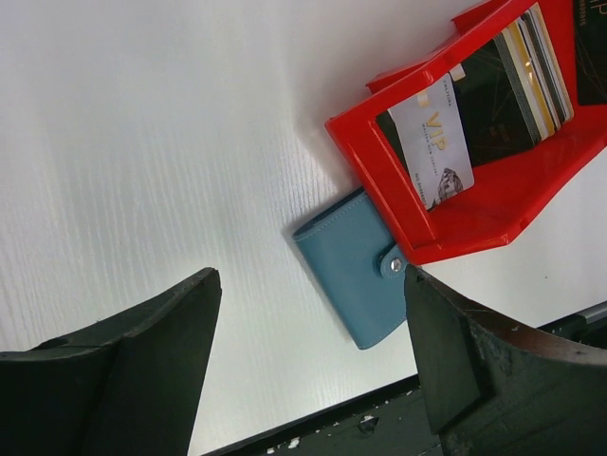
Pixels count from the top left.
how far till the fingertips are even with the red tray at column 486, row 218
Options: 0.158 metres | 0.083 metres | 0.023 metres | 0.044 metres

0.083 metres

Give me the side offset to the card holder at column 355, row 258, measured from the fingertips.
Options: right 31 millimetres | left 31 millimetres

right 31 millimetres

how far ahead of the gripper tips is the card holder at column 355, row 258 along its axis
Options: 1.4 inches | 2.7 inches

2.7 inches

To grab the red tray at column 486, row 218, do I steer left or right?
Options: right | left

right

